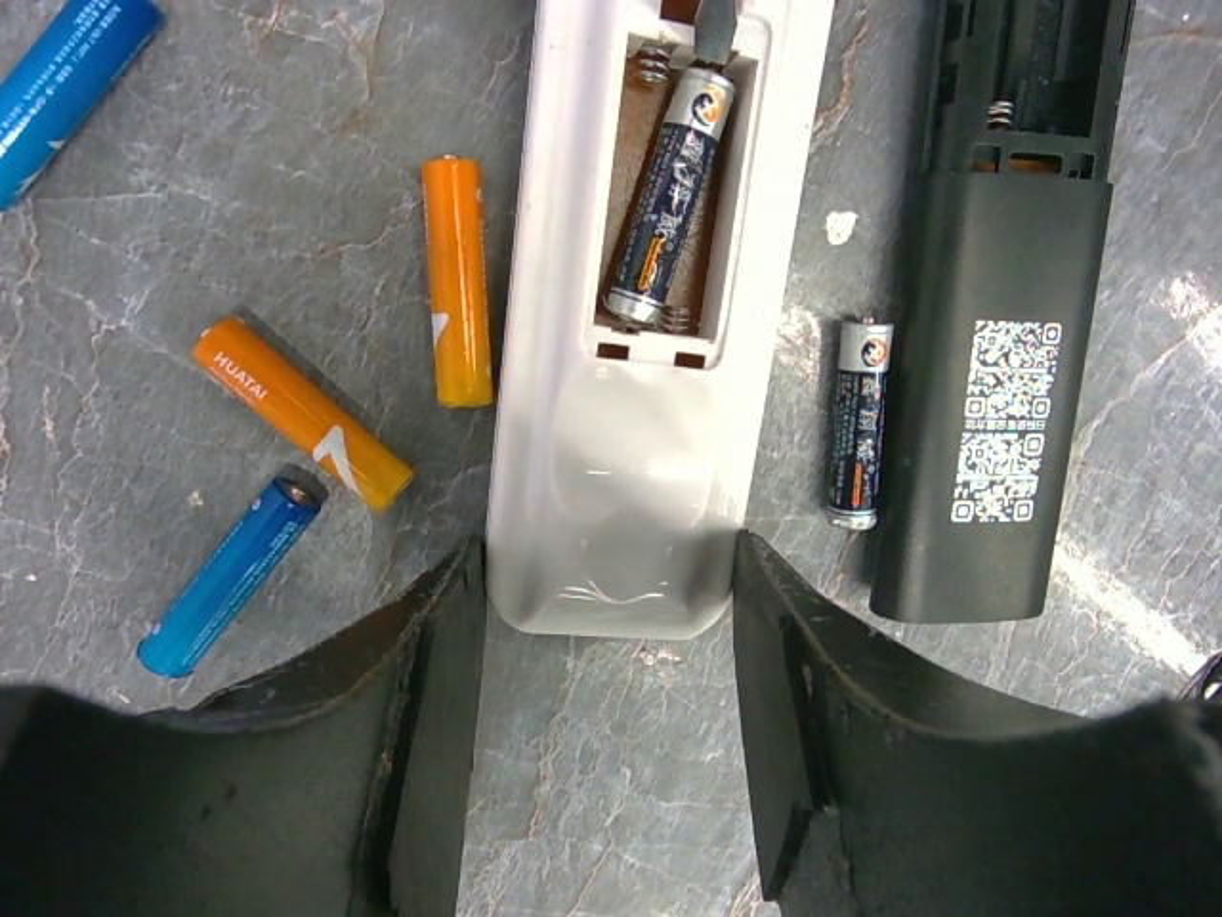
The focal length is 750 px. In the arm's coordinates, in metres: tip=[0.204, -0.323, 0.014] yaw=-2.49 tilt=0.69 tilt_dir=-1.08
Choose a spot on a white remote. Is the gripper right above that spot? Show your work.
White remote: pixel (631, 478)
Spot straight below the gripper: (611, 558)
Gap right in the image ≈ 0.002 m
Gap up in the image ≈ 0.019 m
Image right, in the arm's axes = (cos(yaw), sin(yaw)) = (cos(-2.49), sin(-2.49)) = (-0.795, -0.606)
Image up, in the arm's axes = (-sin(yaw), cos(yaw)) = (0.606, -0.795)
Move = gap right · image right + gap up · image up = 0.002 · (-0.795, -0.606) + 0.019 · (0.606, -0.795) = (0.010, -0.016) m
Goal = tip + move = (0.204, -0.323) + (0.010, -0.016) = (0.214, -0.339) m
Length of the move = √(0.010² + (-0.016)²) = 0.019 m
Lined up (within 0.02 m)? 0.019 < 0.02, so yes
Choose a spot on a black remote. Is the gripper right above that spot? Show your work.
Black remote: pixel (993, 383)
Spot straight below the gripper: (611, 558)
Gap right in the image ≈ 0.074 m
Gap up in the image ≈ 0.034 m
Image right, in the arm's axes = (cos(yaw), sin(yaw)) = (cos(-2.49), sin(-2.49)) = (-0.795, -0.606)
Image up, in the arm's axes = (-sin(yaw), cos(yaw)) = (0.606, -0.795)
Move = gap right · image right + gap up · image up = 0.074 · (-0.795, -0.606) + 0.034 · (0.606, -0.795) = (-0.038, -0.072) m
Goal = tip + move = (0.204, -0.323) + (-0.038, -0.072) = (0.166, -0.395) m
Length of the move = √((-0.038)² + (-0.072)²) = 0.081 m
Lined up (within 0.02 m)? 0.081 ≥ 0.02, so no
